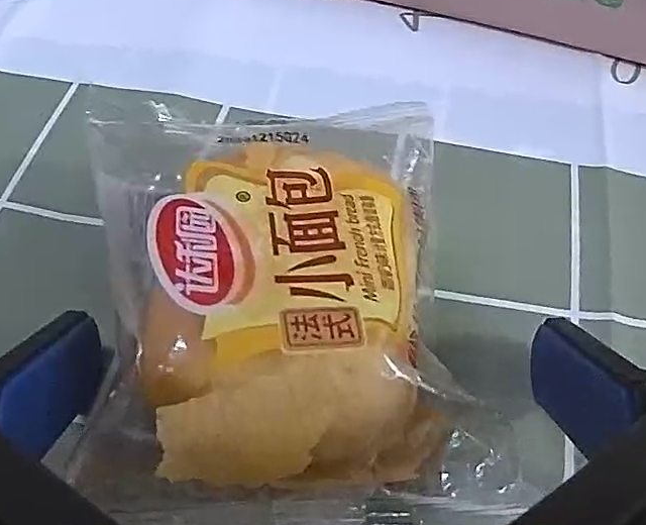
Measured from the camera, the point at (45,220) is 18.4 cm away.
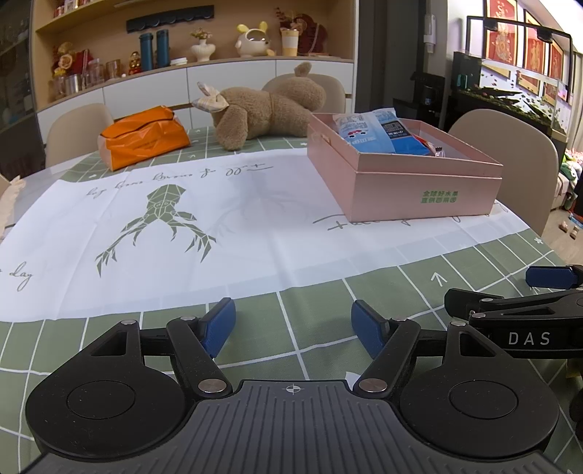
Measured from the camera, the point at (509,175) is 54.1 cm away.
